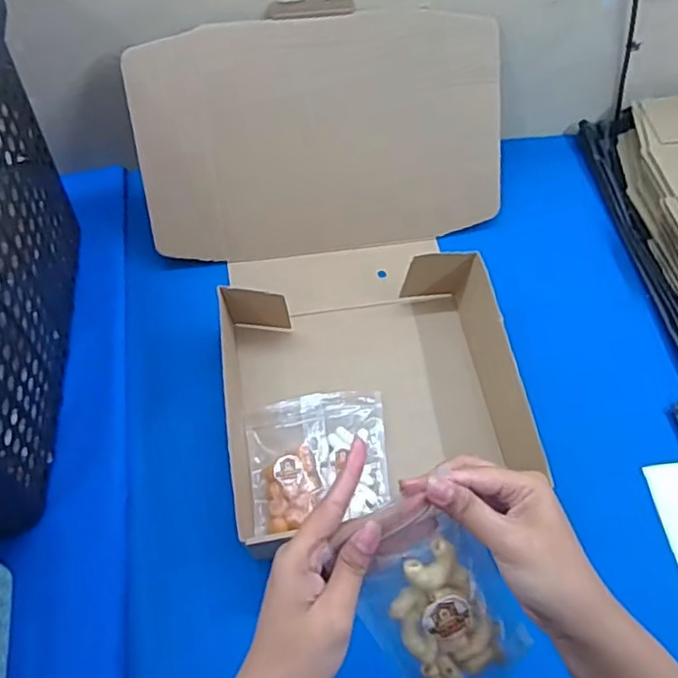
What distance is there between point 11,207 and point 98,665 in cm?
46.9

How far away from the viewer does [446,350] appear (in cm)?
82.0

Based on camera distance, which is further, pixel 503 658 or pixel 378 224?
pixel 378 224

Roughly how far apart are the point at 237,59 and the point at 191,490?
0.539 meters

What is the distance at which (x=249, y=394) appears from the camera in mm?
776

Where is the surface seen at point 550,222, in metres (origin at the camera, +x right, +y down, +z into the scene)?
(0.302, -0.167, 0.904)

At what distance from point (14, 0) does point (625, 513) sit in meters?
0.938

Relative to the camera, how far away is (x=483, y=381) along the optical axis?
2.578 feet

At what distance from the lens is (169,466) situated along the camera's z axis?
2.438 feet

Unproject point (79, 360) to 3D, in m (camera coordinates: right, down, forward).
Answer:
(-0.325, 0.026, 0.768)

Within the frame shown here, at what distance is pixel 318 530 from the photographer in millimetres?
374

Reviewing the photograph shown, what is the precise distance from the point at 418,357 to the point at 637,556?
333 millimetres

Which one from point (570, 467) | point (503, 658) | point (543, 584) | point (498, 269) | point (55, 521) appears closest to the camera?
point (543, 584)

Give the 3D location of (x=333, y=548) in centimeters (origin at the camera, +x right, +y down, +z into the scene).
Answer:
(-0.4, 12.9, 38.3)

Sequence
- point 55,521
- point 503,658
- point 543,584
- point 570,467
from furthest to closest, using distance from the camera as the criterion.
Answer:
point 570,467
point 55,521
point 503,658
point 543,584

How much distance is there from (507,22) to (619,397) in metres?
0.504

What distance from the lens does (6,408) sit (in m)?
0.578

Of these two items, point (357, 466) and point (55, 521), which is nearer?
point (357, 466)

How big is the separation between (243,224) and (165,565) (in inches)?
18.00

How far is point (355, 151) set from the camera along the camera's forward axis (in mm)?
869

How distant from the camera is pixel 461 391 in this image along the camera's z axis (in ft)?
2.589

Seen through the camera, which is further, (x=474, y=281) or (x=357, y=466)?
(x=474, y=281)

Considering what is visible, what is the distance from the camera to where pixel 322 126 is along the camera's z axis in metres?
0.850
